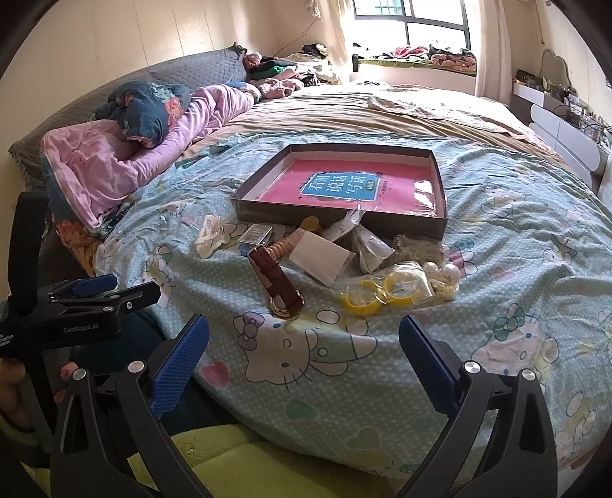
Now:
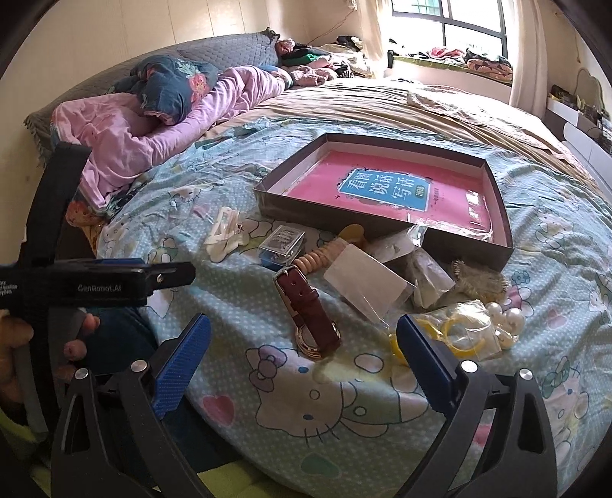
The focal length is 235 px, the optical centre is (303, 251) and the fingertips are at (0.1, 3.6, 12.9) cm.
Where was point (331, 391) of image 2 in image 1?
[298, 338]
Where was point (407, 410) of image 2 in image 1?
[360, 347]
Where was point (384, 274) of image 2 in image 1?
[334, 250]
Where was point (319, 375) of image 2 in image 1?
[288, 327]
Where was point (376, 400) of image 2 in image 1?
[334, 341]
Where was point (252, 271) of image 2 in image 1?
[233, 260]
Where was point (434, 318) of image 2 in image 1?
[375, 277]
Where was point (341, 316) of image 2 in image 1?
[303, 284]
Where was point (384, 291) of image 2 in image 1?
[334, 262]
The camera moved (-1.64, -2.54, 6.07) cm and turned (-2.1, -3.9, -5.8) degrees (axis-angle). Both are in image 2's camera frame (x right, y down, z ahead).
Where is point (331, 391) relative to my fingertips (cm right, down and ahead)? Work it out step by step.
Same point in image 1: (298, 338)
Lens distortion: too large to triangulate
Estimated depth ≈ 13.6 cm
Right of the camera ≈ 1.8 cm
Down from the camera ≈ 9.3 cm
From the fingertips = (right, down, depth) − fingertips = (1.8, 9.3, 13.6) − (0.1, 3.6, 12.9) = (1.7, 5.7, 0.7) cm
Is that point where the fingertips would close? no
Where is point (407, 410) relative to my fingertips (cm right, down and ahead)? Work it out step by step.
Same point in image 1: (360, 347)
Lens distortion: too large to triangulate
Estimated depth ≈ 11.5 cm
Right of the camera ≈ 6.6 cm
Down from the camera ≈ 10.2 cm
From the fingertips = (right, down, depth) − fingertips = (6.6, 10.2, 11.5) − (0.1, 3.6, 12.9) = (6.5, 6.6, -1.4) cm
Is that point where the fingertips would close? no
